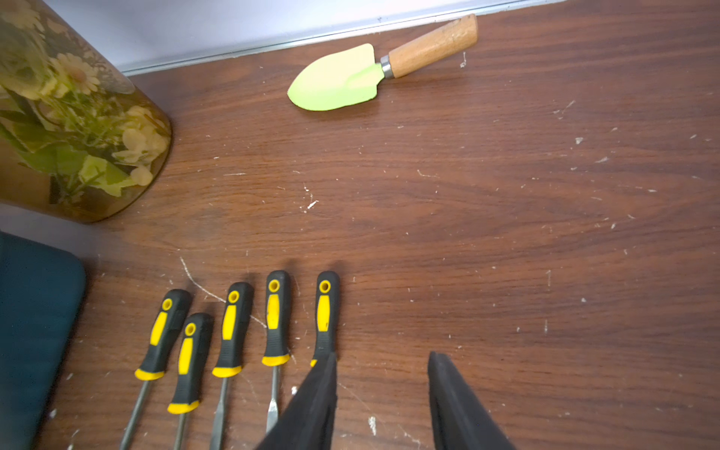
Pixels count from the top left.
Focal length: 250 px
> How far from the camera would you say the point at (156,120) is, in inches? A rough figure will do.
11 inches.
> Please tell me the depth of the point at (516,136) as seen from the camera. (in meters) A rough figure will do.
0.23 meters.
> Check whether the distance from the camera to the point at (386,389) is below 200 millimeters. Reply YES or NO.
YES.
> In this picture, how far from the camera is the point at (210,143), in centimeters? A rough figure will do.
29 centimeters.
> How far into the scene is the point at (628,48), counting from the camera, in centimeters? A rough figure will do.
24 centimeters.
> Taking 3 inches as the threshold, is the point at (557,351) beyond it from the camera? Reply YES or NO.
YES.
